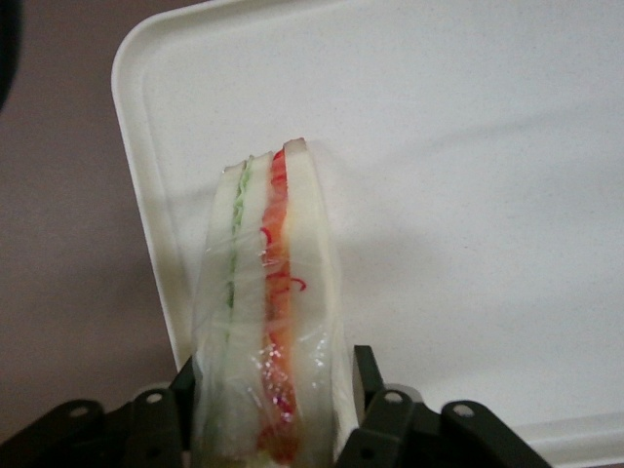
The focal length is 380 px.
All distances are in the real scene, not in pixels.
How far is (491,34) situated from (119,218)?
0.22 meters

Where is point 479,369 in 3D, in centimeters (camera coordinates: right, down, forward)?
(8.9, 7.1, 20.4)

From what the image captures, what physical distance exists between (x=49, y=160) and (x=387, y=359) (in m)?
0.22

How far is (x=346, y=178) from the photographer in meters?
0.20

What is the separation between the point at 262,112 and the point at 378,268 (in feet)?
0.34

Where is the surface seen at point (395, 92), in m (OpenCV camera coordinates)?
(0.041, -0.075, 0.192)

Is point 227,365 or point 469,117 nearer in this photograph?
point 227,365

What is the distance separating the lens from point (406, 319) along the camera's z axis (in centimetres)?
20.4

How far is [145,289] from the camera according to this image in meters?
0.21

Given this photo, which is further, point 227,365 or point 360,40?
point 360,40

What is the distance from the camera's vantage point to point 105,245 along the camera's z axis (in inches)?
8.37

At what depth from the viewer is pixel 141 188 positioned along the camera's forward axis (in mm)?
199

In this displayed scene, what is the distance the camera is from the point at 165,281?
20.6cm

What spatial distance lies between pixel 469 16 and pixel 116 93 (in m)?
0.18

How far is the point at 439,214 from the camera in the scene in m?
0.20

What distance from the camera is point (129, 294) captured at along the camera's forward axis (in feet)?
0.70

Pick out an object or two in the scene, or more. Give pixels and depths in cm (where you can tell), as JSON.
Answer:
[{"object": "cream tray", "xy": [468, 194], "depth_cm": 19.5}, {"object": "clear-wrapped sandwich", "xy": [272, 293]}]
